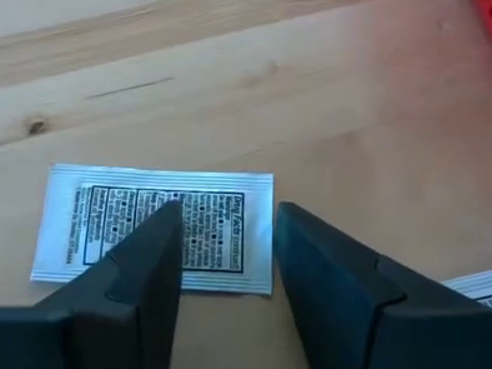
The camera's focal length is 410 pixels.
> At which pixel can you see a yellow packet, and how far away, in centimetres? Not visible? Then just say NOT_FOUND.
NOT_FOUND
> At which pixel can you see a flat white packet, and how far away, in centimetres? Not visible? Then just say NOT_FOUND.
212,232, 10.7 centimeters
